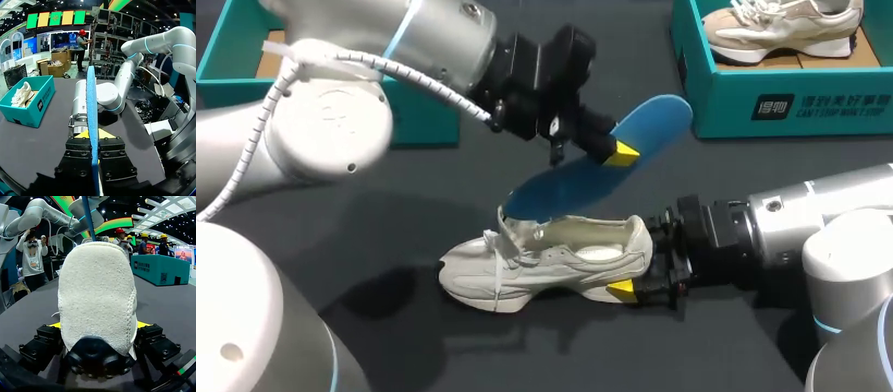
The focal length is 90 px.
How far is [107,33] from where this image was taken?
1682mm

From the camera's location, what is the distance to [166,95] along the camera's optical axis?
1508 millimetres

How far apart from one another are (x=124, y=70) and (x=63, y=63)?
2.641m

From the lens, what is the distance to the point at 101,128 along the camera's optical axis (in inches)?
16.88

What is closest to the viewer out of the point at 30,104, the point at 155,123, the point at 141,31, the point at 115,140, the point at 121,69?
the point at 115,140

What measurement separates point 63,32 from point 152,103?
642.1 centimetres

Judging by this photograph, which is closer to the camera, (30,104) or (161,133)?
(30,104)

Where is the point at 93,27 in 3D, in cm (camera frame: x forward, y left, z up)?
(169.0, 11.8, 184.1)

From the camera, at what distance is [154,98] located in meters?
2.138

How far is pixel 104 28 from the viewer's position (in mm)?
1693

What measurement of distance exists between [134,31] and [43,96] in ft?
7.912

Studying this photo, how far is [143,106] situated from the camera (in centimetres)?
162.3

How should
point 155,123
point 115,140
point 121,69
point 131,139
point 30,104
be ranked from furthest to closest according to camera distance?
point 155,123 > point 121,69 > point 131,139 > point 30,104 > point 115,140

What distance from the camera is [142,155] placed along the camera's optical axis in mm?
302

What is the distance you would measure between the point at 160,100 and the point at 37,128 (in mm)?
2668

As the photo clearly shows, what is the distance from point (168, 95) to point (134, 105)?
0.851 m

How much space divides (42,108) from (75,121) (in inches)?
11.24

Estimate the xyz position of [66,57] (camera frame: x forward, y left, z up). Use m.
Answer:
(2.672, 1.118, 1.414)

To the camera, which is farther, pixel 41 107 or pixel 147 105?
pixel 147 105

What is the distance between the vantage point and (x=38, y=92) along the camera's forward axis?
1.255ft

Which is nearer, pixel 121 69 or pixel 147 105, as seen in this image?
pixel 121 69

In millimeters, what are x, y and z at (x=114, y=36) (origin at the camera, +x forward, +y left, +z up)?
(1670, -391, 1461)

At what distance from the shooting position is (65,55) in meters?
2.524
